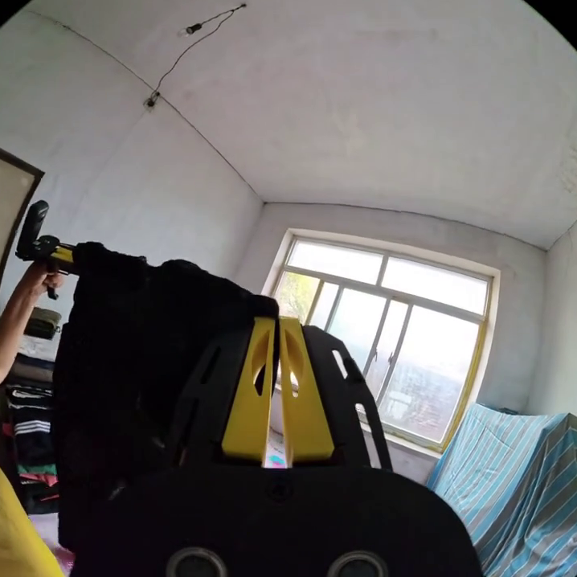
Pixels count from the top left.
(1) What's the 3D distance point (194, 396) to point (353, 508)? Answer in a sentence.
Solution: From point (194, 396) to point (353, 508) it is 6.0 centimeters.
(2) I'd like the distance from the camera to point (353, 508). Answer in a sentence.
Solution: The camera sees point (353, 508) at a depth of 3.5 centimeters.
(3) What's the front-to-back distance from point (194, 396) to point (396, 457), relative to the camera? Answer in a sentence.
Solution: Along the depth axis, point (396, 457) lies beyond point (194, 396) by 158.7 centimeters.
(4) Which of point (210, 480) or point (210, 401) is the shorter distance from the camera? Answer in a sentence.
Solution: Of point (210, 401) and point (210, 480), the one nearer the lens is point (210, 480).
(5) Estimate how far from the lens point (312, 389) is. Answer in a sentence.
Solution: Point (312, 389) sits 7.5 centimeters from the camera.
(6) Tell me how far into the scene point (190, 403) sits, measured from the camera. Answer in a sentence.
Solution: Looking through the camera, point (190, 403) is about 6.5 centimeters away.
